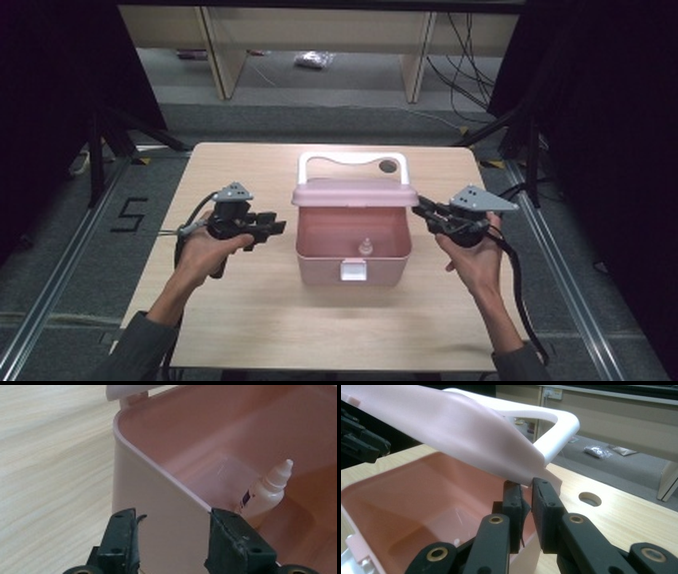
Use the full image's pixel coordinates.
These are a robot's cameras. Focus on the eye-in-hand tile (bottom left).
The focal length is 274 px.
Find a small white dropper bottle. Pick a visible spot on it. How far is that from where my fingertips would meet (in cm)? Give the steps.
Where the fingertips would meet: at (175, 529), depth ≈ 11.4 cm
Small white dropper bottle: at (264, 493), depth ≈ 25.6 cm
Forward = object depth − fingertip depth = 25.6 − 11.4 = 14.2 cm
Right of the fingertips ≈ 9.6 cm
Down from the fingertips ≈ -2.4 cm
Straight-line distance = √(forward² + right² + down²) = √(14.2² + 9.6² + (-2.4)²) = 17.3 cm
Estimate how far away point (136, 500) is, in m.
0.175
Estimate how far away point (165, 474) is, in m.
0.139
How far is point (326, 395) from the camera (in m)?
0.253
